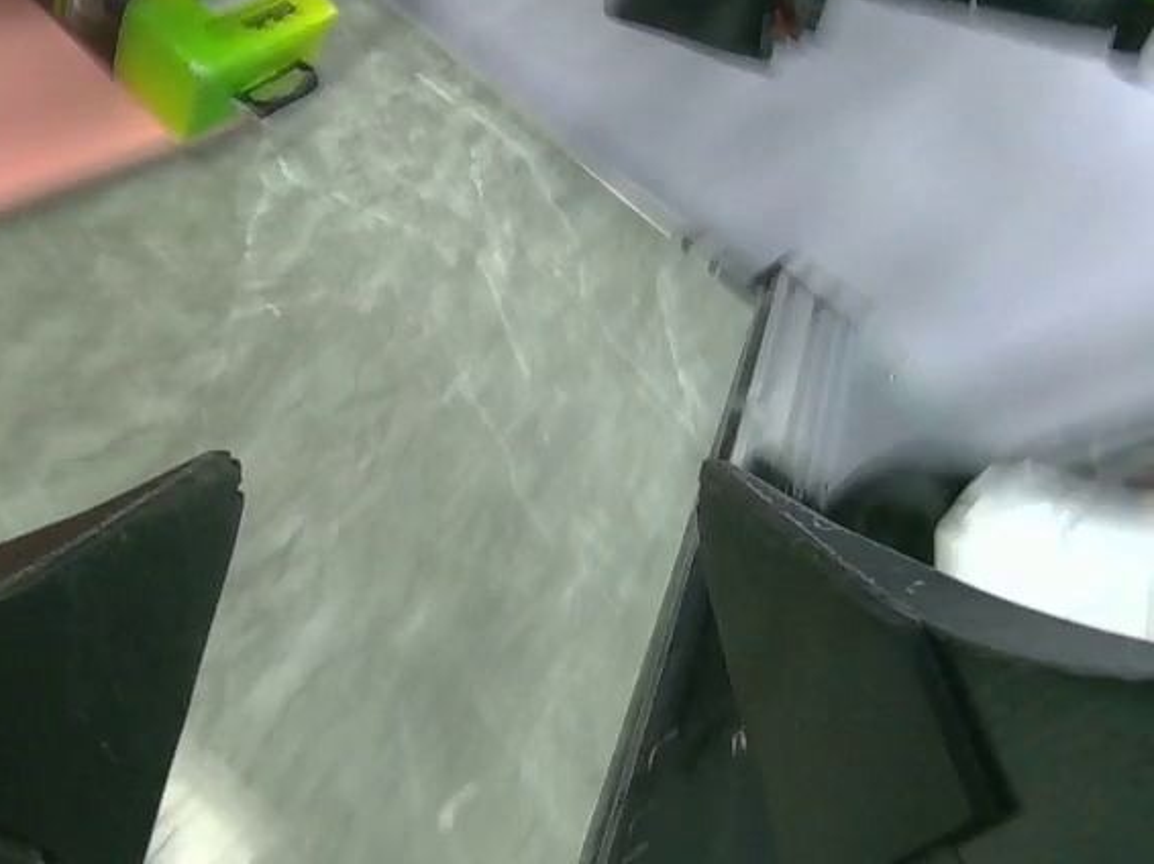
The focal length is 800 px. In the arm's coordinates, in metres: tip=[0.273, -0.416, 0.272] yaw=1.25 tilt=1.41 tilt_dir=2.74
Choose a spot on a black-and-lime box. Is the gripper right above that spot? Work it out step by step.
Black-and-lime box: pixel (204, 19)
Going straight down, the gripper lands at: (245, 673)
Offset right in the image ≈ -0.081 m
Offset up in the image ≈ 0.282 m
Image right, in the arm's axes = (cos(yaw), sin(yaw)) = (cos(1.25), sin(1.25)) = (0.315, 0.949)
Image up, in the arm's axes = (-sin(yaw), cos(yaw)) = (-0.949, 0.315)
Move = offset right × image right + offset up × image up = -0.081 × (0.315, 0.949) + 0.282 × (-0.949, 0.315) = (-0.293, 0.012) m
Goal = tip + move = (0.273, -0.416) + (-0.293, 0.012) = (-0.020, -0.404) m
Length of the move = √((-0.293)² + 0.012²) = 0.293 m
Lined up (within 0.02 m)? 0.293 ≥ 0.02, so no
